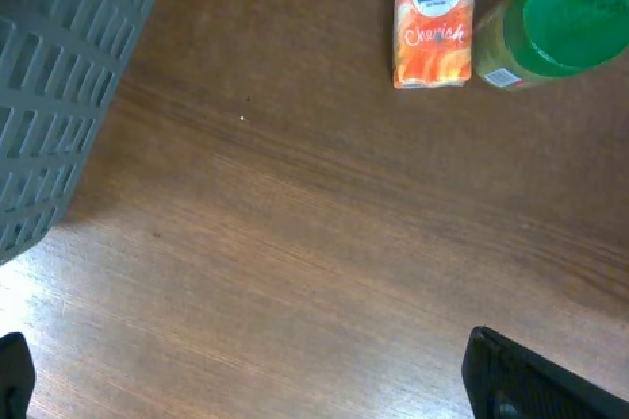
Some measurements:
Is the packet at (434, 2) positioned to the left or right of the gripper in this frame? Right
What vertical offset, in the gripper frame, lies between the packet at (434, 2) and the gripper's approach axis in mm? 63 millimeters up
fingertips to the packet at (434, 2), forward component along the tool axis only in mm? 276 millimeters
